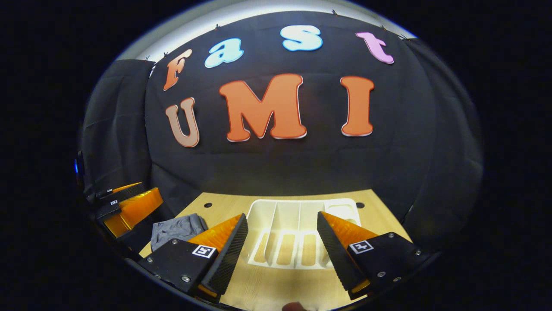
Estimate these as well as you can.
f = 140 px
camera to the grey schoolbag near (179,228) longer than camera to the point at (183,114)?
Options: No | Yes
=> No
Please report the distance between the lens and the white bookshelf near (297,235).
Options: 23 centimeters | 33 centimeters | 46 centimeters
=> 46 centimeters
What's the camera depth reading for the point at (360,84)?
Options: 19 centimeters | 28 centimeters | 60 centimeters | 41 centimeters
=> 41 centimeters
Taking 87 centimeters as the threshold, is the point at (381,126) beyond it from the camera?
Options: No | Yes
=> No
